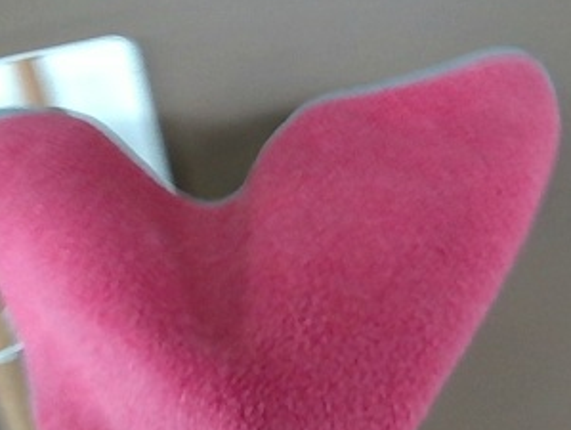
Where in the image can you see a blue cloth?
No blue cloth visible.
